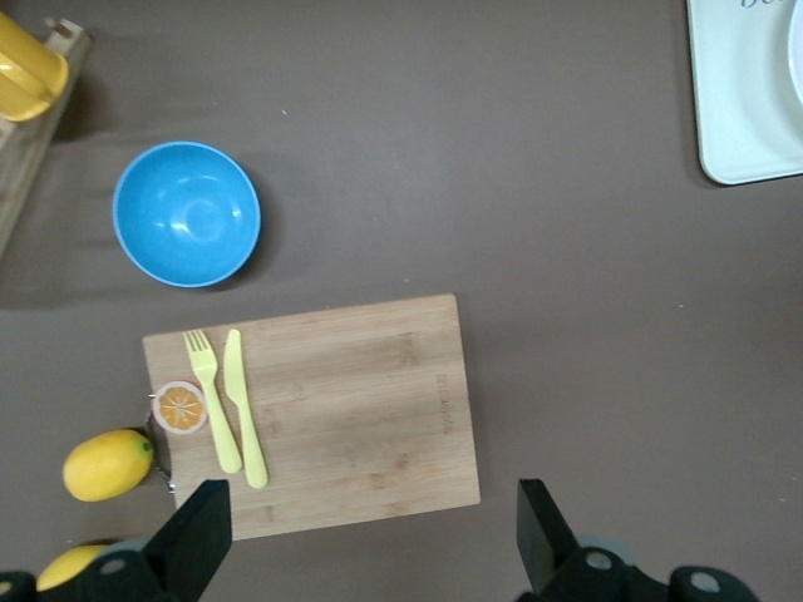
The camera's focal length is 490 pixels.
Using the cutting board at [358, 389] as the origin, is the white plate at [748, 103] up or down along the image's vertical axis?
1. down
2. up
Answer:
2.
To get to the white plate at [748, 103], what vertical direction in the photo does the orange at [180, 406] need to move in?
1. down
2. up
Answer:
2.
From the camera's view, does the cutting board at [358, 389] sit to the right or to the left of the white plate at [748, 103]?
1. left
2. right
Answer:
1.
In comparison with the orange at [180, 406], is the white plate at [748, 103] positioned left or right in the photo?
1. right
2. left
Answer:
1.
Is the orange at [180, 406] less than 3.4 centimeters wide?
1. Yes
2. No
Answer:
2.
